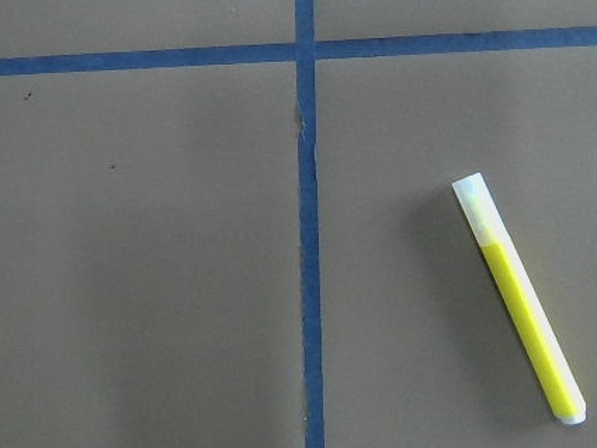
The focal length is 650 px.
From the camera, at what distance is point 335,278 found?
1.154 feet

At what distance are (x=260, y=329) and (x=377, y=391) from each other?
6.9 centimetres

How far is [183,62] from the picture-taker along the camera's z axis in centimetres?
35.4

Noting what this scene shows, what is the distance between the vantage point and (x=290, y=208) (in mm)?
353

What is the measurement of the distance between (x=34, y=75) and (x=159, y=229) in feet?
0.378

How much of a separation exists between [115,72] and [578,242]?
26.5 cm

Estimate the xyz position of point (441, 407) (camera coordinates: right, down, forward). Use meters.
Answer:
(0.074, 0.096, 0.350)

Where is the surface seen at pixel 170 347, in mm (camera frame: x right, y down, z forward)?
(-70, 68, 357)

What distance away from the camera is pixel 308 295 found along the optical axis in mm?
353

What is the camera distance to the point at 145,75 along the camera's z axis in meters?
0.356

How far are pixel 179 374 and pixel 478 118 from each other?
212 millimetres

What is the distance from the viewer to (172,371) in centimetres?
35.7

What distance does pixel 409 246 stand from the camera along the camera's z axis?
0.350 metres

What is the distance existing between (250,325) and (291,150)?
0.097 m

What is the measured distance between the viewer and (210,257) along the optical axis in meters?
0.355

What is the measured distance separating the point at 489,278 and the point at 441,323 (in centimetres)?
3.4

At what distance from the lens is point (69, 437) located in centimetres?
36.1

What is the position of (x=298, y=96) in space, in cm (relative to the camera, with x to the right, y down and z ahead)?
(0.0, -7.0, 35.2)
